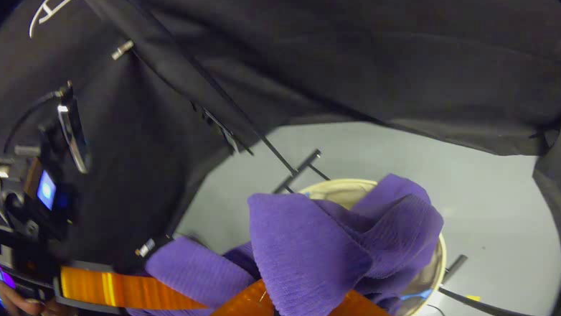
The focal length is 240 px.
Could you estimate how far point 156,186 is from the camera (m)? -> approx. 1.232 m
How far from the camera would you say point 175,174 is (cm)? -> approx. 131.9 cm
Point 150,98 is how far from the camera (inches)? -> approx. 39.7 in
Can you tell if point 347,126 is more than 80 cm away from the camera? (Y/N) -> Y
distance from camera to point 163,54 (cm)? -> approx. 80.0 cm
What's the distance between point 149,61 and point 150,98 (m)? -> approx. 0.251 m
